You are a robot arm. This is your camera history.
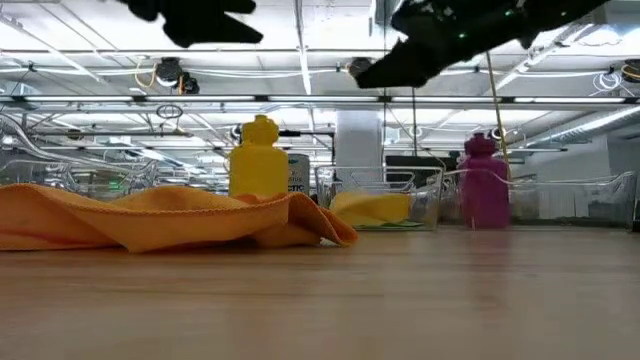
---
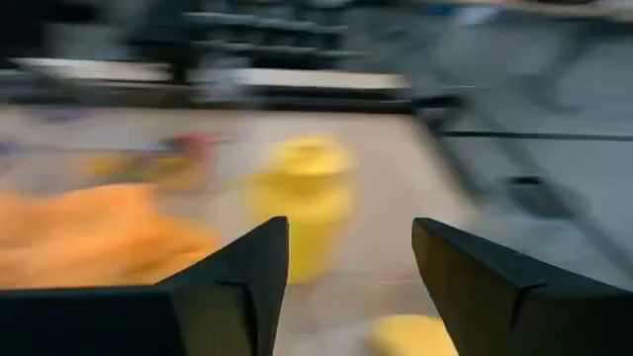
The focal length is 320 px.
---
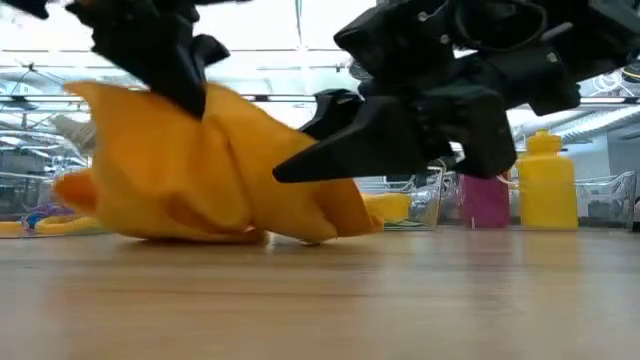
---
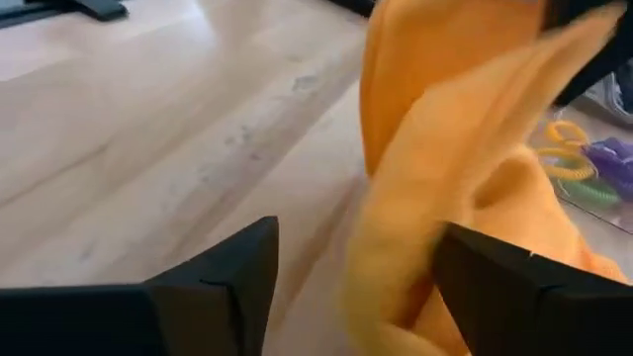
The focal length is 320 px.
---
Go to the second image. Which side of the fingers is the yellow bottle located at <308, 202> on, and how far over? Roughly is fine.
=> 16 millimetres to the left
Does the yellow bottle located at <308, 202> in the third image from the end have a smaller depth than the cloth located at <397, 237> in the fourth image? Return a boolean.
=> false
